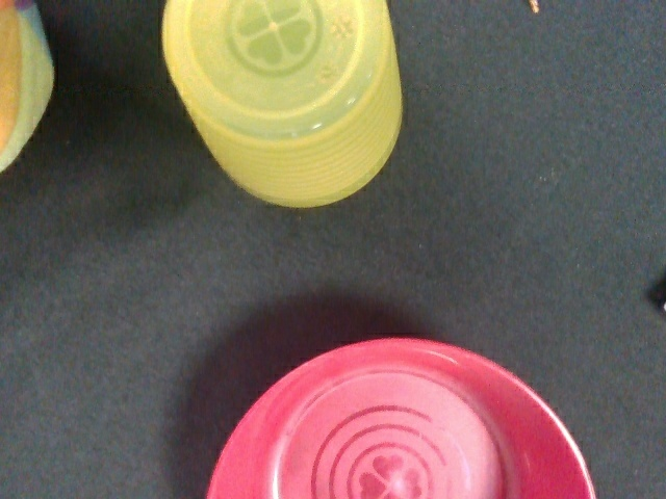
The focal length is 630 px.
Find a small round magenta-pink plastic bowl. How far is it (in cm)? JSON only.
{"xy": [400, 425], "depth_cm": 22.9}
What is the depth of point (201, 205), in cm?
23.6
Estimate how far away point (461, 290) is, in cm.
23.4
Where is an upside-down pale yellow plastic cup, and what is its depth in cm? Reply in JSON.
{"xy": [286, 95], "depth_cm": 15.3}
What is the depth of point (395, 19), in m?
0.236
